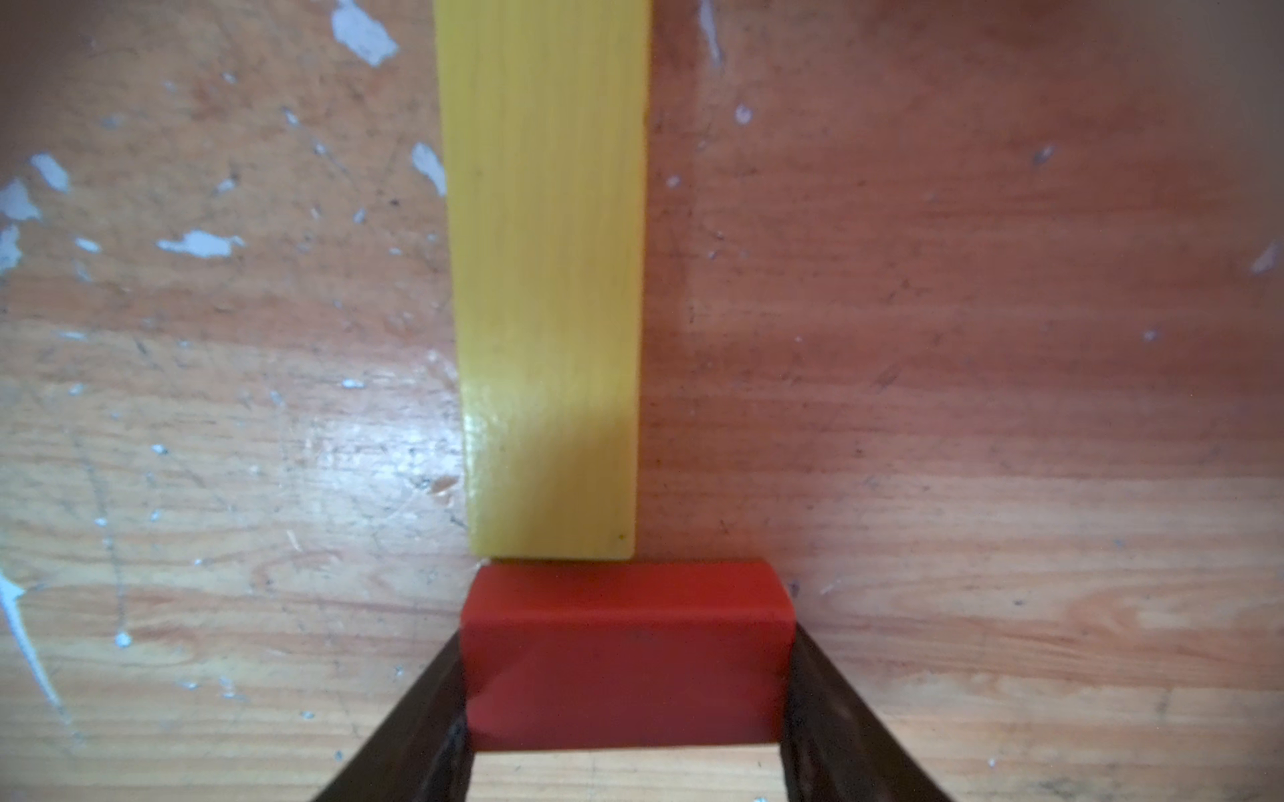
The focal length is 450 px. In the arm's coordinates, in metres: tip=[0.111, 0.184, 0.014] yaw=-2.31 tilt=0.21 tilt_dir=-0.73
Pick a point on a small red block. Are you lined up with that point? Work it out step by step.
Small red block: at (626, 623)
Spot straight below the gripper: (632, 648)
Gap right in the picture ≈ -0.001 m
Gap up in the picture ≈ 0.018 m
Picture right, in the arm's axes = (cos(yaw), sin(yaw)) = (cos(-2.31), sin(-2.31)) = (-0.674, -0.739)
Picture up, in the arm's axes = (-sin(yaw), cos(yaw)) = (0.739, -0.674)
Move = gap right * picture right + gap up * picture up = -0.001 * (-0.674, -0.739) + 0.018 * (0.739, -0.674) = (0.014, -0.011) m
Target = tip + move = (0.111, 0.184) + (0.014, -0.011) = (0.125, 0.173) m
Length of the move = sqrt(0.014^2 + (-0.011)^2) = 0.018 m
Lined up (within 0.02 m)? 0.018 < 0.02, so yes
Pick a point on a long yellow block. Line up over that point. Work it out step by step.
Long yellow block: at (548, 277)
Spot straight below the gripper: (632, 648)
Gap right in the picture ≈ -0.014 m
Gap up in the picture ≈ 0.071 m
Picture right, in the arm's axes = (cos(yaw), sin(yaw)) = (cos(-2.31), sin(-2.31)) = (-0.674, -0.739)
Picture up, in the arm's axes = (-sin(yaw), cos(yaw)) = (0.739, -0.674)
Move = gap right * picture right + gap up * picture up = -0.014 * (-0.674, -0.739) + 0.071 * (0.739, -0.674) = (0.062, -0.038) m
Target = tip + move = (0.111, 0.184) + (0.062, -0.038) = (0.173, 0.146) m
Length of the move = sqrt(0.062^2 + (-0.038)^2) = 0.073 m
Lined up before moving (within 0.02 m)? 0.073 >= 0.02, so no
